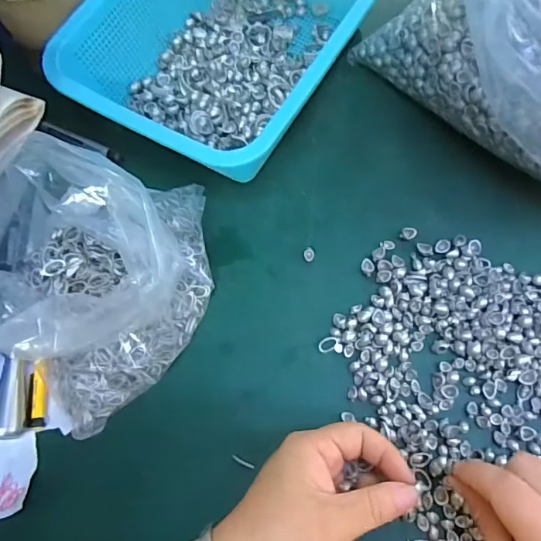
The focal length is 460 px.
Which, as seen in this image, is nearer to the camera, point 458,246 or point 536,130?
point 536,130

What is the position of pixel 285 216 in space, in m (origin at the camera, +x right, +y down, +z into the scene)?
(0.014, -0.044, 0.394)

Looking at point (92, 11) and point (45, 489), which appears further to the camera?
point (92, 11)

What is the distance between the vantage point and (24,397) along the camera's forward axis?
1.155ft

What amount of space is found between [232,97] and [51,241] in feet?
0.631

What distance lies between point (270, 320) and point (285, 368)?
0.130 ft

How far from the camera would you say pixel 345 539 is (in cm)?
22.6

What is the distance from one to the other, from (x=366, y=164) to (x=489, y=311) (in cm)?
16.4

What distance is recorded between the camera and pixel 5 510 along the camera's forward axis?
331 mm

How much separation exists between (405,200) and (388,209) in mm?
17

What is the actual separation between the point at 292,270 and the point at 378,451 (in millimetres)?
165

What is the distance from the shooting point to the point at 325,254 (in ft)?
1.235

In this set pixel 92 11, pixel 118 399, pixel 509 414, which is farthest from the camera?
pixel 92 11

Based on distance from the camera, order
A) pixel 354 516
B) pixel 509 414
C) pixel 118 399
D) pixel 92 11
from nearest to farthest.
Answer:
pixel 354 516 → pixel 509 414 → pixel 118 399 → pixel 92 11

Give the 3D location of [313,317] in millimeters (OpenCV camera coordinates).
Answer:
(35, 38, 361)

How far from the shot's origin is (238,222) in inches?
15.61

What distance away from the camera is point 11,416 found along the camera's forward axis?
344 millimetres

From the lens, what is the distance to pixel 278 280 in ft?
1.240

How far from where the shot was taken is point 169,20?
46.3 cm

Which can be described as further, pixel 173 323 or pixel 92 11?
pixel 92 11

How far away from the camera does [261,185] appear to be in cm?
40.7

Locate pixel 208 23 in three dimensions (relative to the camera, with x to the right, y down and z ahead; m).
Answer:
(-0.054, -0.227, 0.461)
